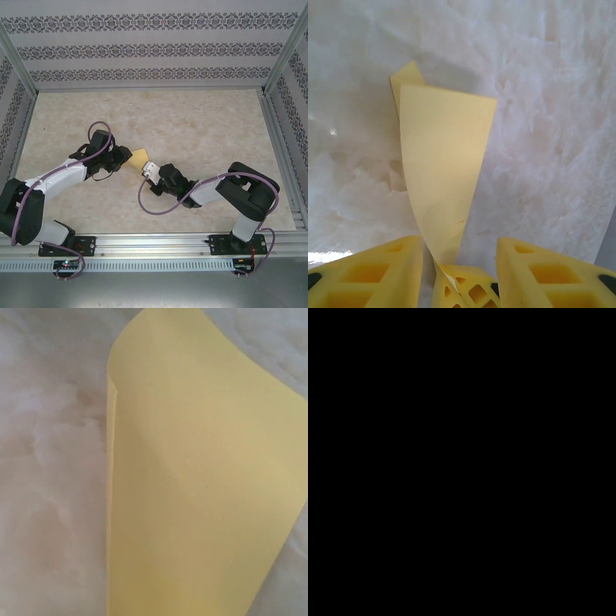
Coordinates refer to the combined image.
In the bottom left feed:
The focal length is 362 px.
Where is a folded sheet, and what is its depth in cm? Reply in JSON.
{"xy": [201, 507], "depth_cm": 14.6}
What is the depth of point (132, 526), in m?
0.136
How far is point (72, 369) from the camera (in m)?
0.167
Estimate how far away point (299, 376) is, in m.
0.201
